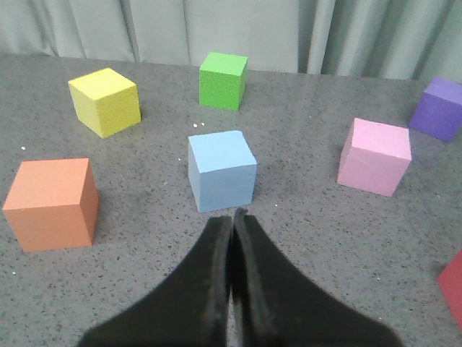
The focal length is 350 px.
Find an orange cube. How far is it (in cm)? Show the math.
Position in the image: (50, 207)
Edge pixels: (47, 160), (54, 249)
Span in pixels = √((54 − 47)² + (249 − 160)²) = 89 px
Actual span ≈ 8.2 cm
Distance = focal length × actual span / span in pixels = 350 × 8.2 / 89 = 32.2 cm
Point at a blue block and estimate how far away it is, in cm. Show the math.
Position in the image: (221, 163)
Edge pixels: (217, 133), (227, 207)
Span in pixels = √((227 − 217)² + (207 − 133)²) = 75 px
Actual span ≈ 8.1 cm
Distance = focal length × actual span / span in pixels = 350 × 8.1 / 75 = 37.8 cm
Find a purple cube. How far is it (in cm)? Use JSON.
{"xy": [437, 117], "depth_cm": 49.4}
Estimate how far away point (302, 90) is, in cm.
59.0
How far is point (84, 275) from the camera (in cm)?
31.6
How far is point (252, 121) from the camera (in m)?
0.514
